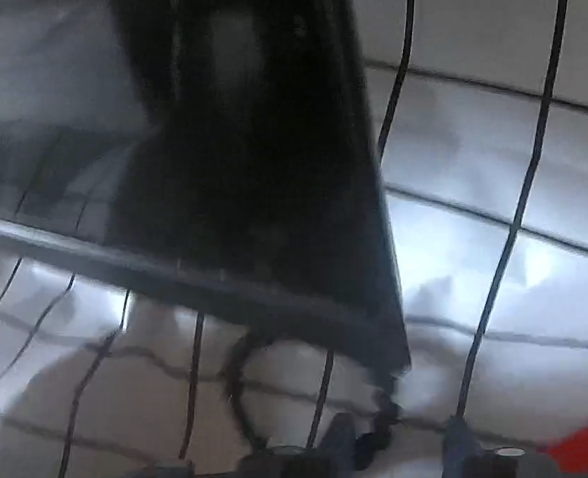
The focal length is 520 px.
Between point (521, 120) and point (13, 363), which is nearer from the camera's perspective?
point (521, 120)

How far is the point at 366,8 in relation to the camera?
144 mm

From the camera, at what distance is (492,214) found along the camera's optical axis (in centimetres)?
13.6

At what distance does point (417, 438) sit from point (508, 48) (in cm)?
12.1

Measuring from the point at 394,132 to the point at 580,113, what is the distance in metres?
0.053

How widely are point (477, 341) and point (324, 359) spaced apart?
0.049 m

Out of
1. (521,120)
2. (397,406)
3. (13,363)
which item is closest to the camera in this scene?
(521,120)

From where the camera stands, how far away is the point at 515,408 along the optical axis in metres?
0.143

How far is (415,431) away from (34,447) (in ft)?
0.445

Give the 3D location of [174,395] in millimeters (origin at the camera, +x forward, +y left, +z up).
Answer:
(171, 42, -52)

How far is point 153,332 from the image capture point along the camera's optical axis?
0.174 meters

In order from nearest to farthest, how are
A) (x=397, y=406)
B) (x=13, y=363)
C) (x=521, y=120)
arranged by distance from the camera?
(x=521, y=120)
(x=397, y=406)
(x=13, y=363)

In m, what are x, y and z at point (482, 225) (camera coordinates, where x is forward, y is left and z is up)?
(0.138, -0.052, 0.004)

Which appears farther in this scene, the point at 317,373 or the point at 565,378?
the point at 317,373

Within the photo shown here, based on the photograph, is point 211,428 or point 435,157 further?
point 211,428

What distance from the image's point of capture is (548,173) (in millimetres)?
125

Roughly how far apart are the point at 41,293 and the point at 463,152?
0.602 ft

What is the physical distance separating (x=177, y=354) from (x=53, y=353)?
0.193 feet

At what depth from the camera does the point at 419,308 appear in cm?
14.9

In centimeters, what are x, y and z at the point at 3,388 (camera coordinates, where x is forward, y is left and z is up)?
(18.1, 12.0, -5.5)

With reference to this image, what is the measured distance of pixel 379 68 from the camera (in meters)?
0.147

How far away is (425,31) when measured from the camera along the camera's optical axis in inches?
5.34

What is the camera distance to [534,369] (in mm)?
138
